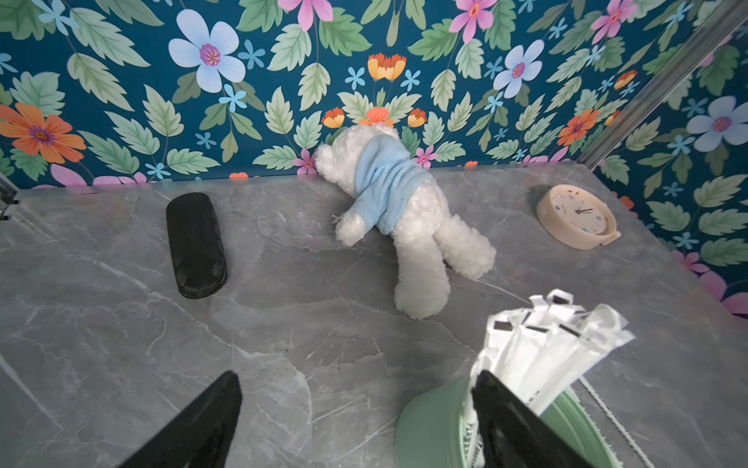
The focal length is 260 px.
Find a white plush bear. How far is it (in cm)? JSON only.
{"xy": [432, 236], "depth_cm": 36.7}
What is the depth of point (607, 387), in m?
0.351
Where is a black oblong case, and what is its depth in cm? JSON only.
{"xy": [198, 260], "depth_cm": 33.9}
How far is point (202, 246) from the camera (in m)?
0.349
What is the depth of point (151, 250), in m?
0.372
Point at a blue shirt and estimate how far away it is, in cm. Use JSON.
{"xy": [390, 176], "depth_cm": 36.8}
